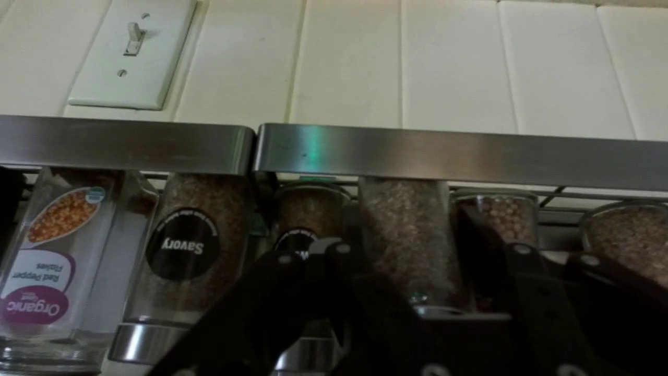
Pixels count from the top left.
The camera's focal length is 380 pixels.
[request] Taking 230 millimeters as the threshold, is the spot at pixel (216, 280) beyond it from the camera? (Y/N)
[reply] N
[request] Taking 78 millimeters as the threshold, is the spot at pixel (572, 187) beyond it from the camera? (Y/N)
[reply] Y
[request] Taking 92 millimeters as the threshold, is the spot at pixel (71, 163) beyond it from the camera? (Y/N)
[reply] Y
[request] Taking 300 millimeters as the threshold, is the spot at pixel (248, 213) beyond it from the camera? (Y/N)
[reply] N
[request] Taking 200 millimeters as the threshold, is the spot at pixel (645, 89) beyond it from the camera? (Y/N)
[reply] Y
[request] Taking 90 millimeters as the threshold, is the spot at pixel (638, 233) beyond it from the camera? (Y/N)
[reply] Y
